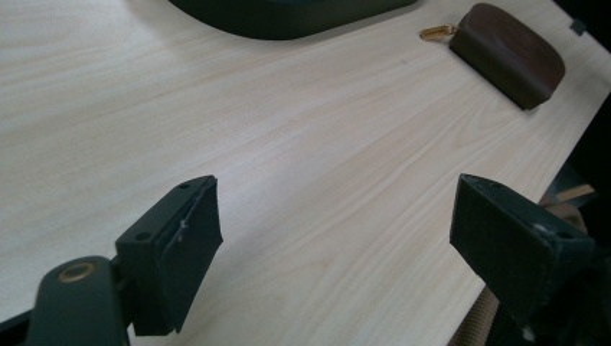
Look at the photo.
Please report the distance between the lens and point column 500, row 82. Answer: 28.4 centimeters, roughly.
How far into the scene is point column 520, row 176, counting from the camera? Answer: The camera is 24.2 centimeters from point column 520, row 176.
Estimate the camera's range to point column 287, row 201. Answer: Looks like 16.2 centimeters.
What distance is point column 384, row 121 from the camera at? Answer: Its depth is about 21.5 centimeters.
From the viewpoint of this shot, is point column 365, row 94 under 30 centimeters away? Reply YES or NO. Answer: YES
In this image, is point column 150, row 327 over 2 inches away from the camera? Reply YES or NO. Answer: YES
